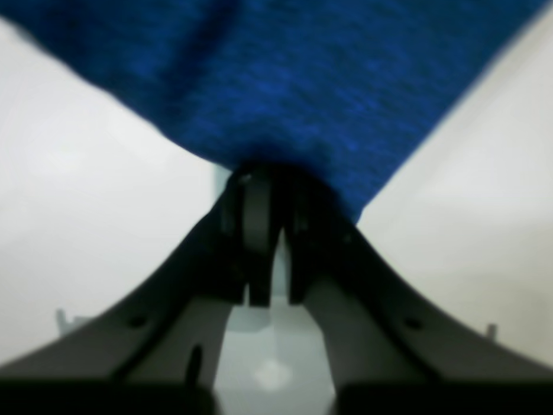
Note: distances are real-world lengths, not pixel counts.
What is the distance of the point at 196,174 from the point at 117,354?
0.072m

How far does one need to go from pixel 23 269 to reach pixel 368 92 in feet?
0.461

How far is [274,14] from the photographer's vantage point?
99 millimetres

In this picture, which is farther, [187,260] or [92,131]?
[92,131]

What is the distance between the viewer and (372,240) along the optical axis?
115 mm

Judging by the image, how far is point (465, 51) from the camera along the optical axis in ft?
0.315

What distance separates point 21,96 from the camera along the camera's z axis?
0.368 feet

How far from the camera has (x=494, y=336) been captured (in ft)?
0.400

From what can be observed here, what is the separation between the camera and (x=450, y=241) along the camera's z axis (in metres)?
0.114

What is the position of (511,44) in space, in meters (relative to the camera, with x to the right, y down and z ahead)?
(0.073, -0.051, 0.097)

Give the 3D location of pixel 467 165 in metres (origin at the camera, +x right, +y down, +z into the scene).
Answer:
(0.065, -0.014, 0.107)

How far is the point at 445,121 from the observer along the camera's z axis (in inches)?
4.06

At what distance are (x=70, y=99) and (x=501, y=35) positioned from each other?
0.457 feet

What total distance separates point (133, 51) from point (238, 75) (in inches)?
1.26

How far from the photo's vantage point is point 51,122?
11.4cm

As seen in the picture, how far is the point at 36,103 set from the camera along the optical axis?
0.112m

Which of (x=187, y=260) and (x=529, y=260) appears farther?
(x=529, y=260)

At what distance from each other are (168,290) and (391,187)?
7.8 centimetres

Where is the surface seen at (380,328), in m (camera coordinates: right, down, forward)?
(0.019, 0.022, 0.057)

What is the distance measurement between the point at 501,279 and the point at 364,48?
96 mm
